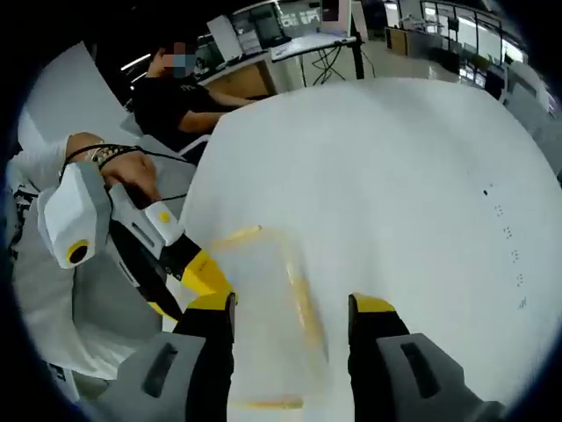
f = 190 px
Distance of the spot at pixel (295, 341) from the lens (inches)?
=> Around 7.1 in.
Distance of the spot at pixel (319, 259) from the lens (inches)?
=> Around 8.9 in.
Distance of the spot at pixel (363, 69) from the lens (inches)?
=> Around 22.4 in.
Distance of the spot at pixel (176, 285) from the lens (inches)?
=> Around 10.3 in.
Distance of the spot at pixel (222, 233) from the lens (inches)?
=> Around 11.4 in.
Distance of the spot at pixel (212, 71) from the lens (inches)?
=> Around 65.9 in.
